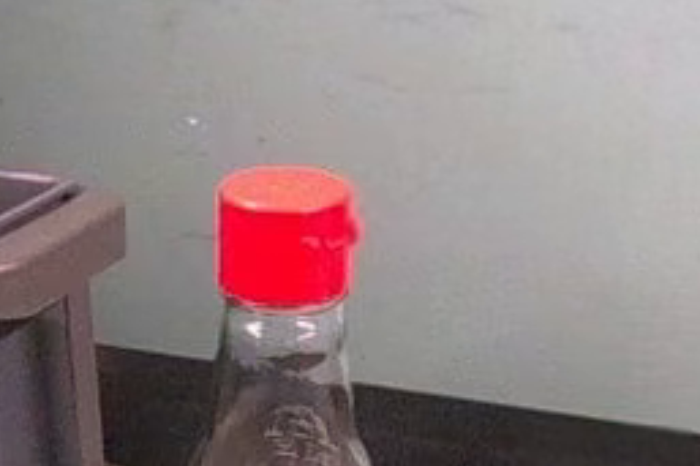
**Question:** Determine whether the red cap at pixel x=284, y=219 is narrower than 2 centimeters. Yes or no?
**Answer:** no

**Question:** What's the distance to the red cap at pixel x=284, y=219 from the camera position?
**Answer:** about 226 millimeters

